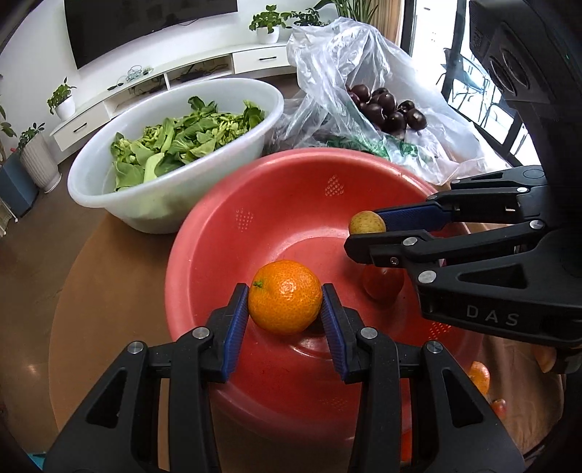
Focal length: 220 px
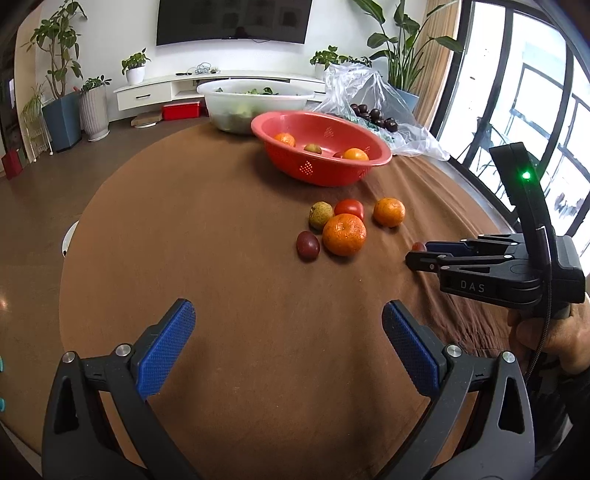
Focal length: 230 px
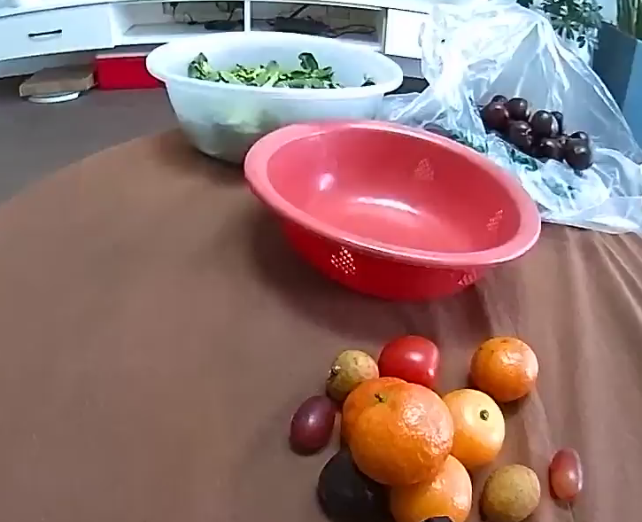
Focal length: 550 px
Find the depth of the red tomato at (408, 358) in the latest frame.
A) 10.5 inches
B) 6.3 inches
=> A) 10.5 inches
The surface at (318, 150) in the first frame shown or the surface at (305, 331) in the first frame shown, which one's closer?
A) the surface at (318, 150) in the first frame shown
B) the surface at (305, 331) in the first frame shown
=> B) the surface at (305, 331) in the first frame shown
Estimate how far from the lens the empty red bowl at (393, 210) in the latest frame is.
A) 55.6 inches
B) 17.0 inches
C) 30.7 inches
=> B) 17.0 inches
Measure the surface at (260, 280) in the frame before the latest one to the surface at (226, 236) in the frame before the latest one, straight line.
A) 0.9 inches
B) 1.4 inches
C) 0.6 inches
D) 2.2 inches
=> D) 2.2 inches
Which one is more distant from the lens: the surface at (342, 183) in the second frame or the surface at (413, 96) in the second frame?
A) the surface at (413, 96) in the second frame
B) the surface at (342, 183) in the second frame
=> A) the surface at (413, 96) in the second frame
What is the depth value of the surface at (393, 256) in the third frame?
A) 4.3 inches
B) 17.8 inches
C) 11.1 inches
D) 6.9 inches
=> C) 11.1 inches
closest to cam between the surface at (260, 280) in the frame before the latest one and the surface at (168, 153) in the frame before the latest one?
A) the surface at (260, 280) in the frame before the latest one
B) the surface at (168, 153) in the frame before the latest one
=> A) the surface at (260, 280) in the frame before the latest one
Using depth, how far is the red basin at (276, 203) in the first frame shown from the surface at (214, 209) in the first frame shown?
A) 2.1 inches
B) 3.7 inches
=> A) 2.1 inches
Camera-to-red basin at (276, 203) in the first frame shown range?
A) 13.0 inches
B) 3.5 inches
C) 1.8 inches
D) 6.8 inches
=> D) 6.8 inches
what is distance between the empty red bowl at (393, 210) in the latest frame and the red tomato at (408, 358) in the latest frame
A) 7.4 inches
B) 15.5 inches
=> A) 7.4 inches
